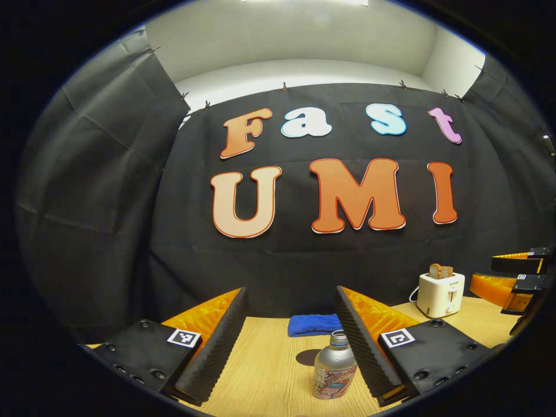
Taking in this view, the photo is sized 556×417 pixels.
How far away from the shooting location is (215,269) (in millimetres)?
672

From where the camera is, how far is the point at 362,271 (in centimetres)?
58.2

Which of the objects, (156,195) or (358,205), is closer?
(358,205)

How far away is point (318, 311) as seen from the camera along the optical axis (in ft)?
1.919

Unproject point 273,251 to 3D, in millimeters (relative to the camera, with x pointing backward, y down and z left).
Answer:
(-642, 172, 18)

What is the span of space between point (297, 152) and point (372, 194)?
14.14 inches

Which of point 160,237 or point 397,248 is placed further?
point 160,237

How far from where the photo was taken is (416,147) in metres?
0.616

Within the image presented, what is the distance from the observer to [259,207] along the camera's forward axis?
696 millimetres

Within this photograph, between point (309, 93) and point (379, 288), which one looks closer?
point (379, 288)

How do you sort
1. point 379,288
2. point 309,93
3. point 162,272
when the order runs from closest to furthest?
point 379,288
point 162,272
point 309,93

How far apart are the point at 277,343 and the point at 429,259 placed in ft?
2.108

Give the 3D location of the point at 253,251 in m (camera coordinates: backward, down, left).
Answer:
(-0.656, 0.176, 0.089)

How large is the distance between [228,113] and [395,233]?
111.0 centimetres

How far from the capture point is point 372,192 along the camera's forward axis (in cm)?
60.8

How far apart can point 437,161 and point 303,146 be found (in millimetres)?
618

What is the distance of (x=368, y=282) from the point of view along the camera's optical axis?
0.577m

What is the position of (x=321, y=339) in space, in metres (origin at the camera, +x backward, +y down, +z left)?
(-0.409, 0.440, -0.121)

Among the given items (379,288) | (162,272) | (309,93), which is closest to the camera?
(379,288)

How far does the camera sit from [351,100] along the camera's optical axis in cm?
76.7

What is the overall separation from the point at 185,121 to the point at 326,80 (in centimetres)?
103.2

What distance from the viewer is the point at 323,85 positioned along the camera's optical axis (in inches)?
33.51

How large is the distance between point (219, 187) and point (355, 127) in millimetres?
683
